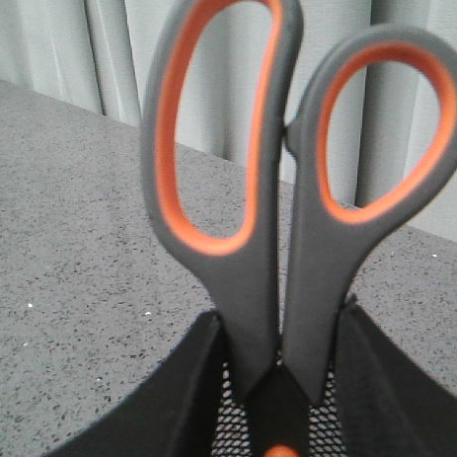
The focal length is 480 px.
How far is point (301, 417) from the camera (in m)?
0.110
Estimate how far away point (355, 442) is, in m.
0.101
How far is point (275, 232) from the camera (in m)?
0.100
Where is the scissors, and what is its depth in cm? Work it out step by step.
Position in the image: (333, 237)
Endpoints: (142, 153), (388, 234)
Size in the image = √((388 − 142)² + (234 − 153)²) = 259 px
True size ≈ 5.3 cm
Distance = focal length × true size / size in the image = 480 × 5.3 / 259 = 9.8 cm
